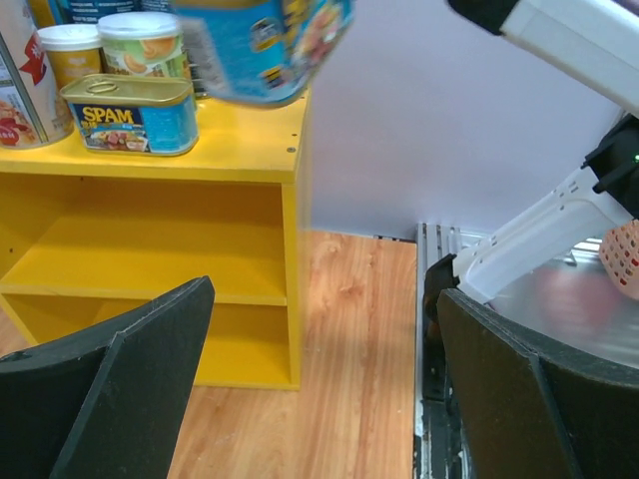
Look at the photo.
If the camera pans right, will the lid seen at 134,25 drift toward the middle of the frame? no
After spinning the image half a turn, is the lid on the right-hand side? yes
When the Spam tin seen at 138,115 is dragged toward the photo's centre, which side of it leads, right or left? right
